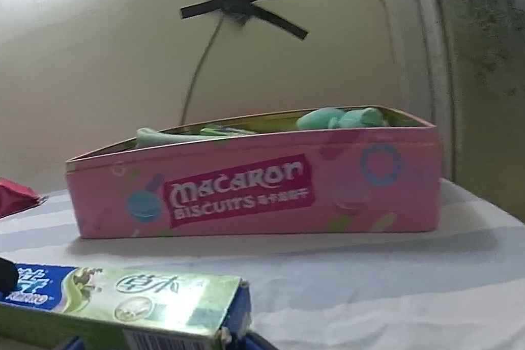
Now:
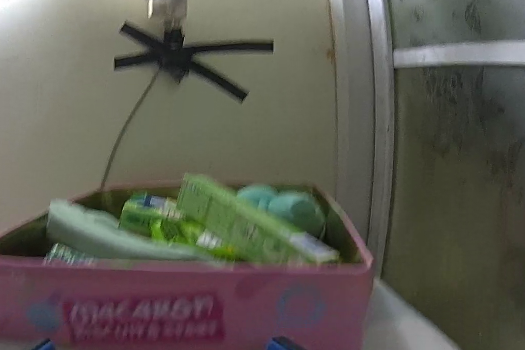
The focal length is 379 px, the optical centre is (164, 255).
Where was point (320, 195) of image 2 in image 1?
[386, 110]
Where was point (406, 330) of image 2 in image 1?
[477, 207]
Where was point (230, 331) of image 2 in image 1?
[319, 194]
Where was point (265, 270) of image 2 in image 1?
[343, 131]
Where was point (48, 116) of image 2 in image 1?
[123, 65]
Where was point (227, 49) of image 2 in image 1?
out of view
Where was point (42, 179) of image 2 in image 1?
[124, 123]
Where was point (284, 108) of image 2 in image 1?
[343, 43]
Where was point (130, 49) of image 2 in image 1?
out of view
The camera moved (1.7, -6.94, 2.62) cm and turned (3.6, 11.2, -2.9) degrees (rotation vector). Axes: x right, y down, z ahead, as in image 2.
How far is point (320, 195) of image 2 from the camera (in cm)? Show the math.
Same point in image 1: (386, 110)
Lens distortion: too large to triangulate
Depth ≈ 40.7 cm
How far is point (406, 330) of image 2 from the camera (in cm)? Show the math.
Same point in image 1: (477, 207)
Lens distortion: too large to triangulate
Depth ≈ 24.8 cm
